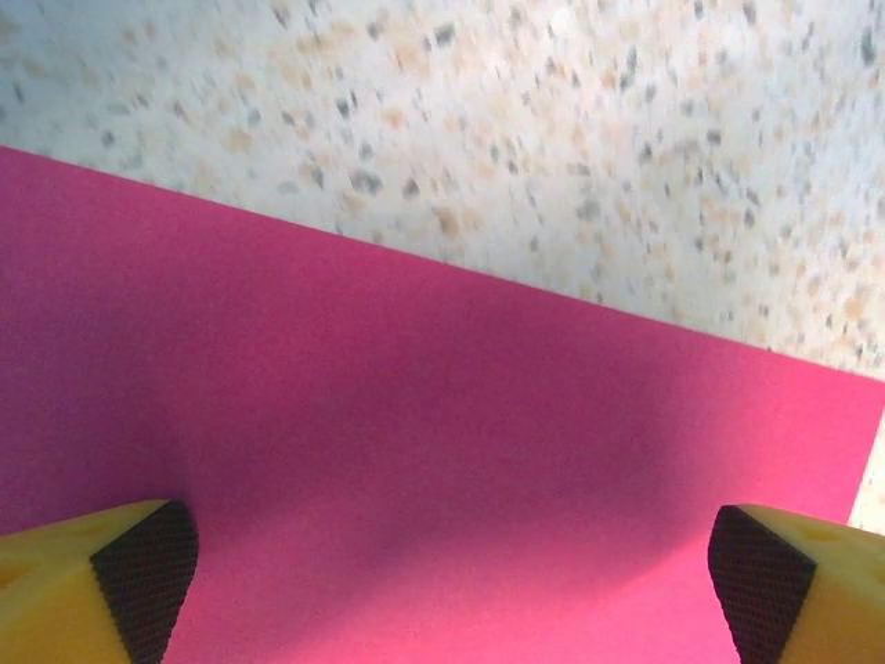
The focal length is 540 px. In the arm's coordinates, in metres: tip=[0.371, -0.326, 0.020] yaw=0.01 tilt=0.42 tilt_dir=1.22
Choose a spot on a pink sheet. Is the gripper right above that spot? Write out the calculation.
Pink sheet: at (434, 462)
Where the gripper would land: (444, 511)
Error right in the image ≈ -0.002 m
Error up in the image ≈ 0.010 m
Image right, in the arm's axes = (cos(yaw), sin(yaw)) = (cos(0.01), sin(0.01)) = (1.000, 0.010)
Image up, in the arm's axes = (-sin(yaw), cos(yaw)) = (-0.010, 1.000)
Move = error right · image right + error up · image up = -0.002 · (1.000, 0.010) + 0.010 · (-0.010, 1.000) = (-0.002, 0.010) m
New position = tip + move = (0.371, -0.326) + (-0.002, 0.010) = (0.369, -0.316) m
Distance to move = √((-0.002)² + 0.010²) = 0.010 m
Lined up (within 0.02 m)? 0.010 < 0.02, so yes
